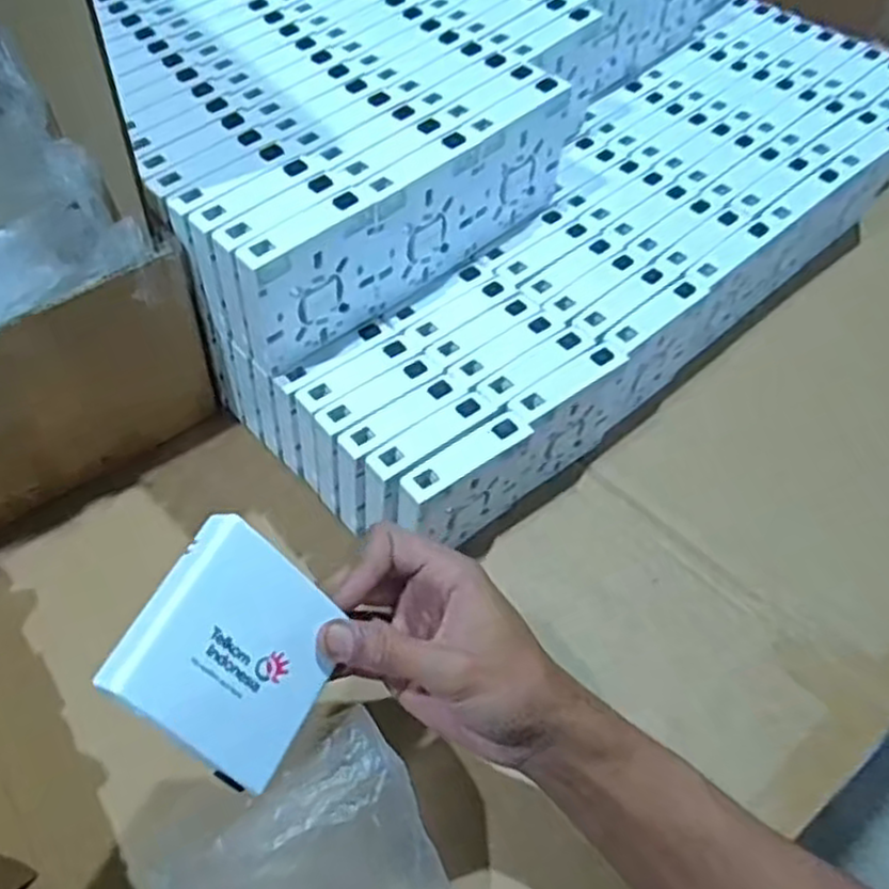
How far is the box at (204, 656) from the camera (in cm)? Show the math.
Edges: (292, 562), (168, 736)
True size ≈ 9.0 cm
Size in pixels = √((292 - 168)² + (736 - 562)²) = 214 px
Focal length ≈ 790 px
Depth = focal length × true size / size in pixels = 790 × 9.0 / 214 = 33.2 cm
